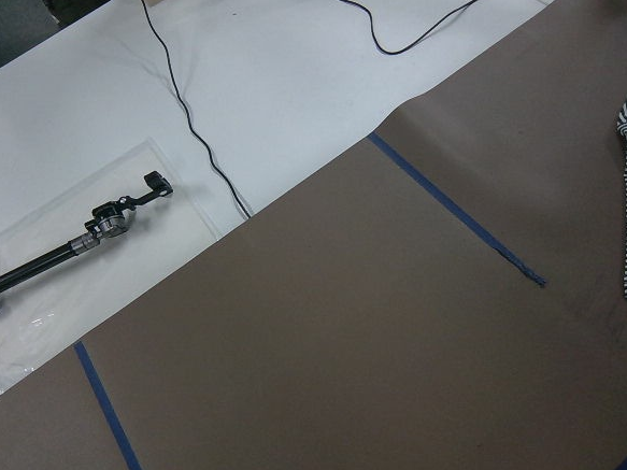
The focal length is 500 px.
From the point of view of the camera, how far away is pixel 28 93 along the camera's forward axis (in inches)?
35.22

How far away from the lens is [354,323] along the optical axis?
0.487 meters

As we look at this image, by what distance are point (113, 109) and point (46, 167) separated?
0.144 metres

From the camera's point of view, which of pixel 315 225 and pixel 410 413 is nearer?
pixel 410 413

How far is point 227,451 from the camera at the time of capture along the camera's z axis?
450 millimetres

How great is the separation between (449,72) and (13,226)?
69.8 cm

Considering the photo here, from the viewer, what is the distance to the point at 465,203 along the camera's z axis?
528mm

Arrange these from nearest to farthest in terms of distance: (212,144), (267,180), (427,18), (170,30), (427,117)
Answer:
(427,117)
(267,180)
(212,144)
(427,18)
(170,30)

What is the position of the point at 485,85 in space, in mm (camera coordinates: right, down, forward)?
(203, -177, 598)

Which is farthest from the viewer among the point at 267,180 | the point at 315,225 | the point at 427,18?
the point at 427,18

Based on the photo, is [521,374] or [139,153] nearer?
[521,374]

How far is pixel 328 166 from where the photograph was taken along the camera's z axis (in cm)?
58.1

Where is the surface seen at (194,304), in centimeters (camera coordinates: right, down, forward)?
(-12.6, 7.4, 52.5)

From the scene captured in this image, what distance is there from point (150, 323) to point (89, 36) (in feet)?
2.234

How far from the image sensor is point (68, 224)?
737mm

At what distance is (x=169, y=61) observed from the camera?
0.872m

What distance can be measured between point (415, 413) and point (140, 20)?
33.83 inches

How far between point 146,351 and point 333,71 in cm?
51.8

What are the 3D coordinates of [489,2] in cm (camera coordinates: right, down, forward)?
(28.3, -37.4, 81.4)

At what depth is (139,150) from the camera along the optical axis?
2.579 ft

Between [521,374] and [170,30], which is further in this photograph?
[170,30]

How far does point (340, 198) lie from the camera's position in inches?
21.95

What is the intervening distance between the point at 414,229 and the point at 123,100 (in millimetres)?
580
